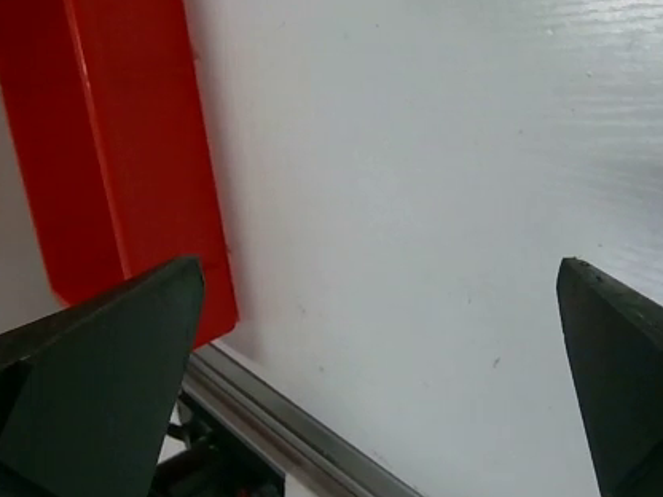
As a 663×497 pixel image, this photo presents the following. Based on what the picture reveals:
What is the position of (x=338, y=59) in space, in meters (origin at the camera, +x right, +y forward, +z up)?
(0.004, 0.308, 0.094)

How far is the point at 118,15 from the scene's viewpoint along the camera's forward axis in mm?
395

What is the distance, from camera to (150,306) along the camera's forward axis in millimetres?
125

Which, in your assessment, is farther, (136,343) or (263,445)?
(263,445)

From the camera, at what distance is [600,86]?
0.20 m

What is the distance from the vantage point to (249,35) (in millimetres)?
370

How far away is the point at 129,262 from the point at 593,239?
1.012 ft

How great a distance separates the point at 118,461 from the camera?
116 mm

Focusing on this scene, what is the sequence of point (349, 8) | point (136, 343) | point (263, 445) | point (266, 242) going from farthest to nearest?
point (263, 445), point (266, 242), point (349, 8), point (136, 343)

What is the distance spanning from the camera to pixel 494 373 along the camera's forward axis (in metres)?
0.28

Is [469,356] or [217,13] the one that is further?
[217,13]

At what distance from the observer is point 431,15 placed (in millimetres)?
248

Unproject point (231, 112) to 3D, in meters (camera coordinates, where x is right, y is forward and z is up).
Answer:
(-0.065, 0.414, 0.090)

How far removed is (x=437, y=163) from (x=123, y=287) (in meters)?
0.18

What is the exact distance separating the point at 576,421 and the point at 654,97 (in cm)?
13.6

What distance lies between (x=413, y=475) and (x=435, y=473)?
0.88 inches

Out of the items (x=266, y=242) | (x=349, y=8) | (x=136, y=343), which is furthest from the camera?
(x=266, y=242)

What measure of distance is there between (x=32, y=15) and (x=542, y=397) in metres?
0.58

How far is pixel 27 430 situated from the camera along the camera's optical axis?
0.291ft

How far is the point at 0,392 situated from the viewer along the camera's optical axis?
0.08 metres

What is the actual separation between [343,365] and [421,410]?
69 mm

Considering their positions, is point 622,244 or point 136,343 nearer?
point 136,343

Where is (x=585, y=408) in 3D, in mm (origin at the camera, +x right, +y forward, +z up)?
(52, 127, -33)
